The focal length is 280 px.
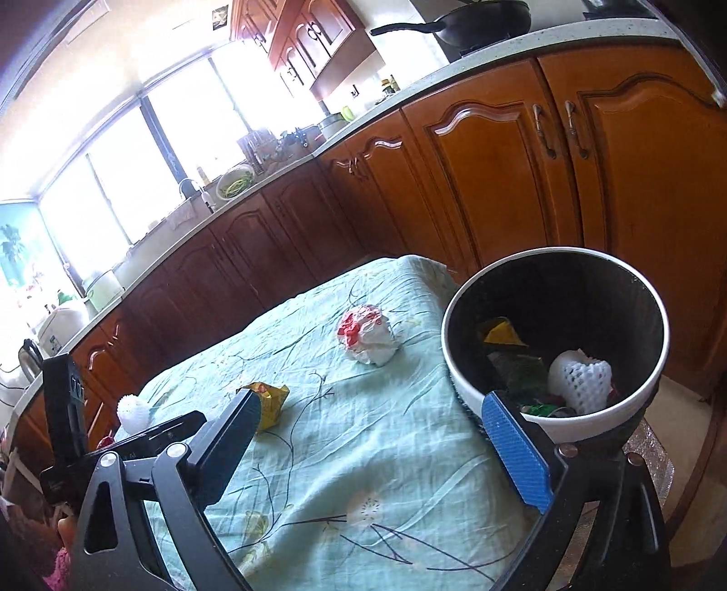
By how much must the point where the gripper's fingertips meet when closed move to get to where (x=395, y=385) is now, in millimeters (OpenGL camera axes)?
(23, -31, -119)

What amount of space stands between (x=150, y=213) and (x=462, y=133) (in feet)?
7.341

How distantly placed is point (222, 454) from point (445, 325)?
195 millimetres

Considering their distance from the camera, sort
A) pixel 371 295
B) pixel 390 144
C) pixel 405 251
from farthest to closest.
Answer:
pixel 405 251 → pixel 390 144 → pixel 371 295

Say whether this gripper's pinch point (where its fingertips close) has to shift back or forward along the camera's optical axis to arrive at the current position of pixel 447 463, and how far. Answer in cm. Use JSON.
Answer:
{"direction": "forward", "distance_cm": 3.6}

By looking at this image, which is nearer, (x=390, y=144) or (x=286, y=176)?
(x=390, y=144)

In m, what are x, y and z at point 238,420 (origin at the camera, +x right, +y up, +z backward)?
(-0.049, -0.040, -0.091)

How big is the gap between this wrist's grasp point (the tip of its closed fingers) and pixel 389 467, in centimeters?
9.0

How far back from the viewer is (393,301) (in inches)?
13.95

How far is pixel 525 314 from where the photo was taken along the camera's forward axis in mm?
277

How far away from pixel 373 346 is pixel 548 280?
20.0cm

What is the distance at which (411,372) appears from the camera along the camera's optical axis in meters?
0.250

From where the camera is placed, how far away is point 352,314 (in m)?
0.284

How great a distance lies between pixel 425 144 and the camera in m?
0.688

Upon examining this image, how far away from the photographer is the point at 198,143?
62.74 inches

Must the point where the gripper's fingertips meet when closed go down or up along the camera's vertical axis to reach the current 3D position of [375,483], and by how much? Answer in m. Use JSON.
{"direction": "down", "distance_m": 0.086}

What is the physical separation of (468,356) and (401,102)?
0.737 metres

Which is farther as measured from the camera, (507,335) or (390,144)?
(390,144)

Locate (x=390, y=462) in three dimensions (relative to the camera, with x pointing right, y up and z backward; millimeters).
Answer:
(15, -109, -181)

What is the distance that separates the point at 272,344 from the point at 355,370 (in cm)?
19.9

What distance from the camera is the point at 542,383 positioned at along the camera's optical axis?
235 mm

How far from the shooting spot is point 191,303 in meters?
1.372

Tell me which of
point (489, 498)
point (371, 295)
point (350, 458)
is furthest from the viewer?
point (371, 295)

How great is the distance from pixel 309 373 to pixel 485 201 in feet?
2.039

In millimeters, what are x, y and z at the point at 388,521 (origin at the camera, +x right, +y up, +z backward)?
(13, -140, -148)

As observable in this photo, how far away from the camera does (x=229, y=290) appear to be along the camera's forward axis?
145.4 centimetres

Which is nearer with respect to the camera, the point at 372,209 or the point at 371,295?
the point at 371,295
